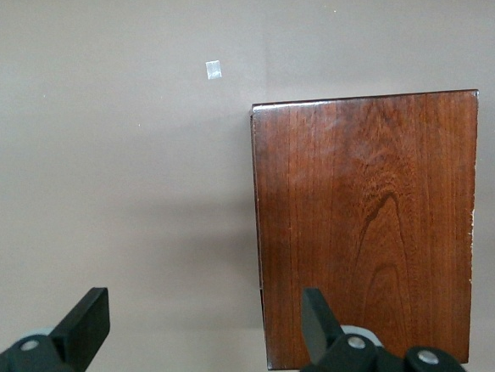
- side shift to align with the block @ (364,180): right by 0.17 m
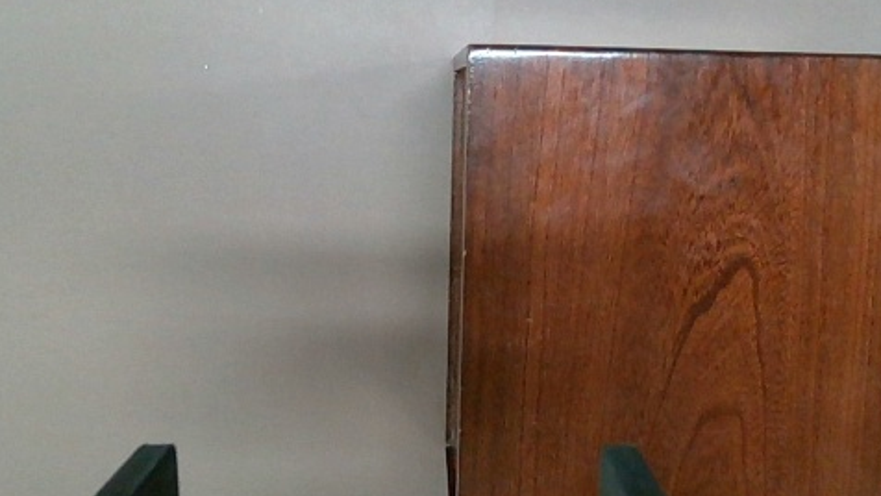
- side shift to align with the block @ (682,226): right by 0.15 m
